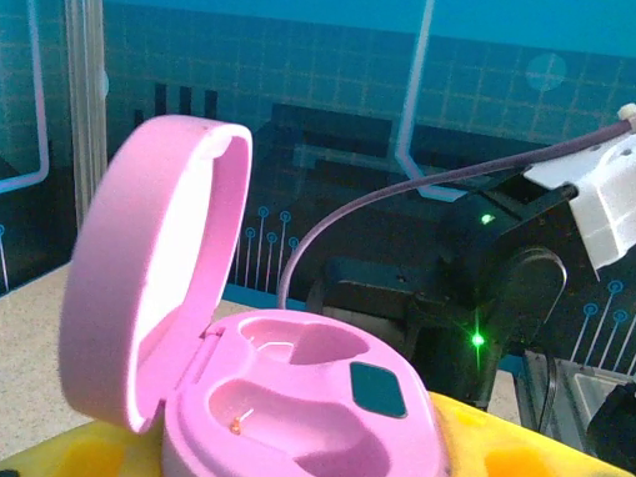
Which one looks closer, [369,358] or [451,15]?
[369,358]

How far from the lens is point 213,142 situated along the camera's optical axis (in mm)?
63

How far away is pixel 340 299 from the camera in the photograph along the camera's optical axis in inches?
11.00

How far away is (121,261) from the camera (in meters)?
0.049

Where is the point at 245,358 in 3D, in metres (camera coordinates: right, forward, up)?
(-0.011, 0.074, -0.019)

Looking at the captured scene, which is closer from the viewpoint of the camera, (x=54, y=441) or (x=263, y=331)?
(x=54, y=441)

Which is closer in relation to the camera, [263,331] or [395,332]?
[263,331]

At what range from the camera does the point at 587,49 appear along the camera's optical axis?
577mm

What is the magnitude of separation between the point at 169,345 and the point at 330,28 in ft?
2.095

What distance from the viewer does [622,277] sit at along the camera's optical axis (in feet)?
2.087

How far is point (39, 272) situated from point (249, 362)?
0.815 m

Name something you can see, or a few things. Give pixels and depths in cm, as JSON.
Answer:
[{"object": "pink charging case", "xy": [311, 435], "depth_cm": 6.6}]

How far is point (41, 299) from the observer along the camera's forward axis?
67.5 centimetres

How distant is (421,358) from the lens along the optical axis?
12.04 inches

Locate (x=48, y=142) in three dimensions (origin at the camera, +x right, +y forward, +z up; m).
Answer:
(-0.412, 0.724, 0.146)

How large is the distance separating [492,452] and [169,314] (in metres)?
0.056

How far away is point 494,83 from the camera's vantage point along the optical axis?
2.013ft

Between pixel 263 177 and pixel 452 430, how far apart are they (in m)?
0.685
